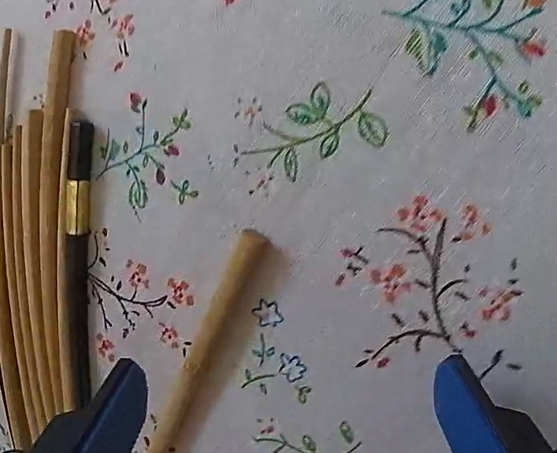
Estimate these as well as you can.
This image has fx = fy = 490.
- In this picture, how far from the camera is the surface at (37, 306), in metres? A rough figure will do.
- Approx. 0.18 metres
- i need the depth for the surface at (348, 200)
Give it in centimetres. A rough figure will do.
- Approx. 13 centimetres
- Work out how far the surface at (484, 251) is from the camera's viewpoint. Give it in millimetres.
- Approx. 119 millimetres
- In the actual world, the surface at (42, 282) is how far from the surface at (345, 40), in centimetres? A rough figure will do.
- Approx. 15 centimetres
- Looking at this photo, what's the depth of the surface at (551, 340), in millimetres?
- Approx. 114 millimetres
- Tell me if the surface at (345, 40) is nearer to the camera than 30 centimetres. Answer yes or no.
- Yes
